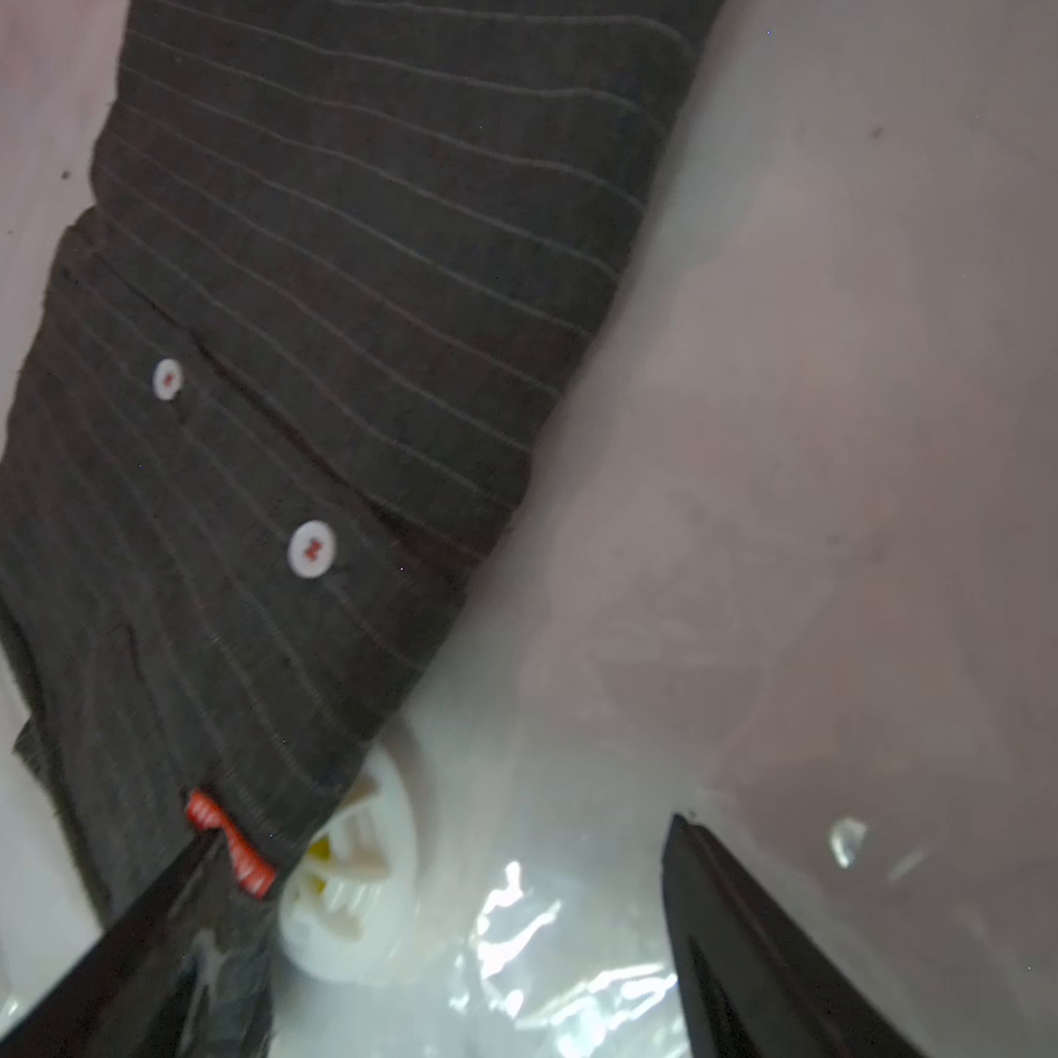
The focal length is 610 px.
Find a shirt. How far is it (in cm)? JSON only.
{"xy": [333, 345], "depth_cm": 14.9}
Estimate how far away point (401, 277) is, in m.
0.14
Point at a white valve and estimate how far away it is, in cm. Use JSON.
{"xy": [346, 873], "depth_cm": 14.3}
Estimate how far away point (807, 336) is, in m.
0.11
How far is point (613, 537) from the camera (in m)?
0.12
